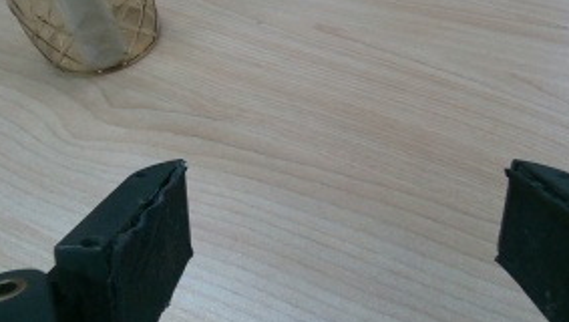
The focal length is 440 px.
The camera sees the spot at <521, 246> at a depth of 3 in.
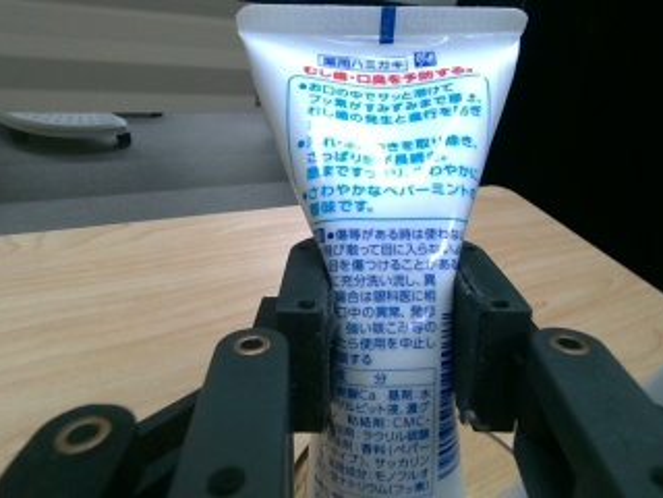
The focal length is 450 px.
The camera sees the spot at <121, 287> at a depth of 12 in.
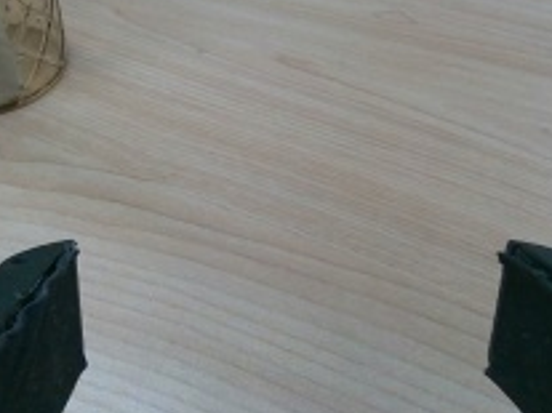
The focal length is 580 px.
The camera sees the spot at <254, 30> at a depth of 11 in.
